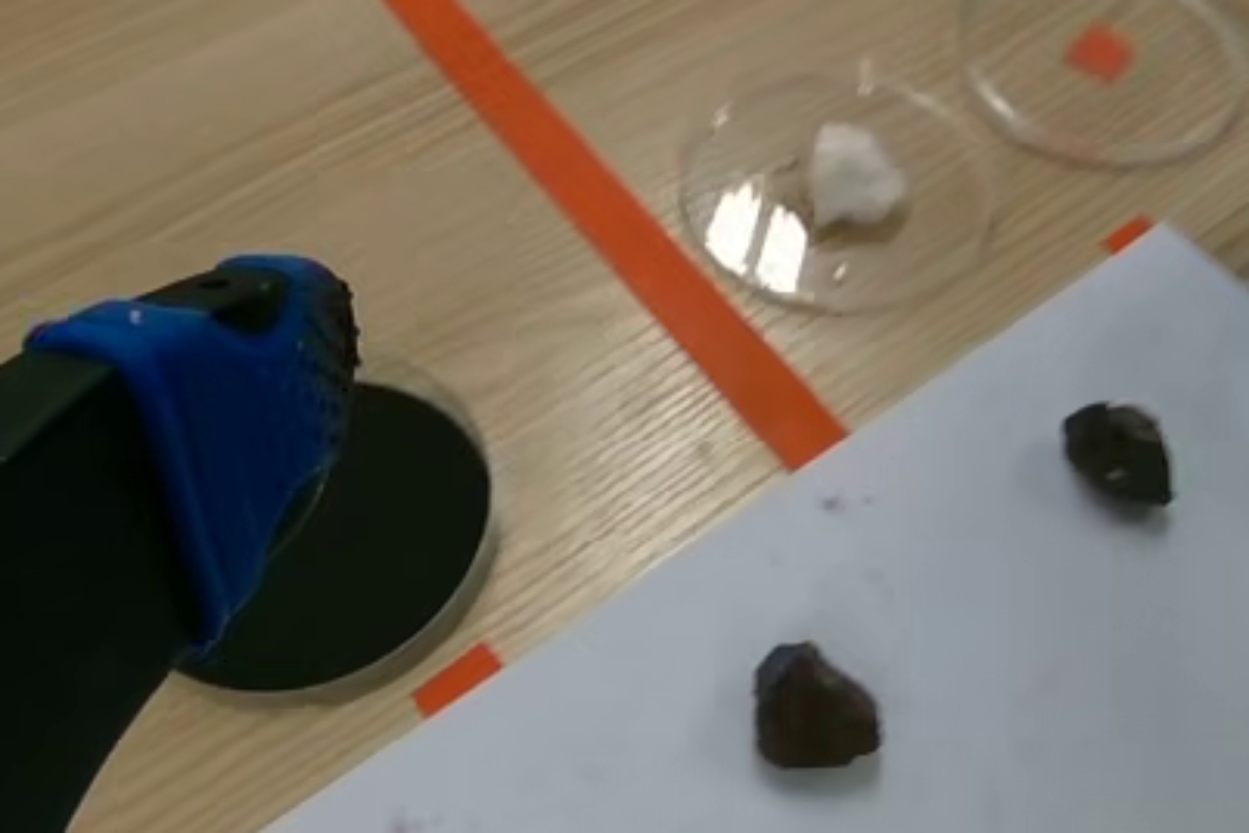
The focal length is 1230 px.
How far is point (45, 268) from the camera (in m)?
0.34
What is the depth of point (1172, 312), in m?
0.33
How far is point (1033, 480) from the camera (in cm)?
30.1
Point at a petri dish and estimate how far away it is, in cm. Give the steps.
Location: (1098, 60)
Edges: (964, 63), (1247, 63)
Apparent size = 1247 - 964 = 283 px
Real size: about 9.1 cm
Depth = focal length * real size / apparent size = 1230 * 9.1 / 283 = 39.6 cm
